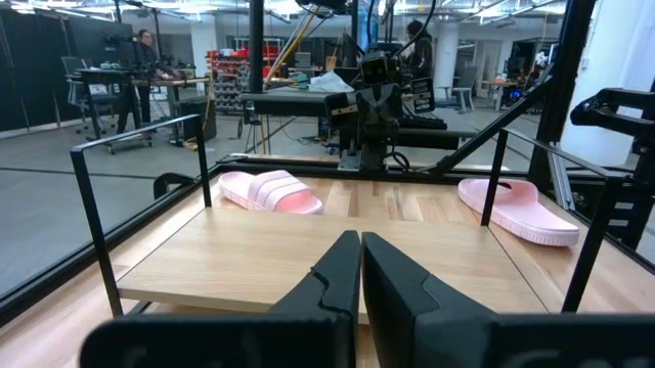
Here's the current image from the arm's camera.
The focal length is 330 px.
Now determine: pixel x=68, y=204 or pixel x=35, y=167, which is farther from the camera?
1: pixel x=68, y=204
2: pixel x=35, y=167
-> 2: pixel x=35, y=167
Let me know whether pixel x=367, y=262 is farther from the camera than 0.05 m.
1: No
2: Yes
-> 2: Yes
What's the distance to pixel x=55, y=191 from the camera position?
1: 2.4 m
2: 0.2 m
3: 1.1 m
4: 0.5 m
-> 1: 2.4 m
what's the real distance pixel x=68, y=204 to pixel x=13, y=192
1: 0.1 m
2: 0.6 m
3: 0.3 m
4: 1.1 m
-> 2: 0.6 m
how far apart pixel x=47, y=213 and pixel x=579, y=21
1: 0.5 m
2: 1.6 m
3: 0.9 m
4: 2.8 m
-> 4: 2.8 m
